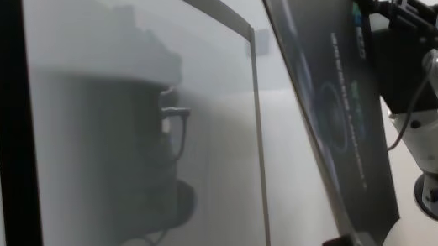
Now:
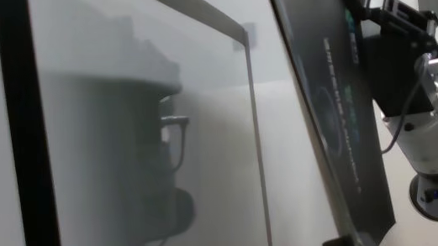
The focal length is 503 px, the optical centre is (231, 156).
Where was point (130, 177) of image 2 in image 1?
[129, 167]
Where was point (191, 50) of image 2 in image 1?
[194, 44]
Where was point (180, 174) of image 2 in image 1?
[181, 165]
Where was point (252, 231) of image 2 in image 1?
[251, 228]
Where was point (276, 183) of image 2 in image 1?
[277, 181]
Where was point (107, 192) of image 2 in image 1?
[105, 181]
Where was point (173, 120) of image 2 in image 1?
[174, 111]
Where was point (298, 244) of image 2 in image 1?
[297, 244]
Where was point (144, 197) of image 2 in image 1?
[142, 188]
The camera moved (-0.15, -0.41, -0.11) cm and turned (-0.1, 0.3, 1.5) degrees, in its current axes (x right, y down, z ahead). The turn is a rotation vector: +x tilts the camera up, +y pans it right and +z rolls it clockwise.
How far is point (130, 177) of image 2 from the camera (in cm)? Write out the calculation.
Match in image 1: (129, 167)
Lens distortion: small
Corrected for the turn = (129, 167) rotated by (0.1, -0.3, -1.5) degrees = (127, 169)
Shift in y = 169 - 177 = -8 px, too small to triangulate
Estimated depth ≈ 23.5 cm
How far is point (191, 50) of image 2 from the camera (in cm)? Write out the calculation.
Match in image 1: (194, 44)
Lens distortion: small
Corrected for the turn = (194, 44) rotated by (0.1, -0.3, -1.5) degrees = (188, 44)
Shift in y = 44 - 50 = -6 px, too small to triangulate
Estimated depth ≈ 31.8 cm
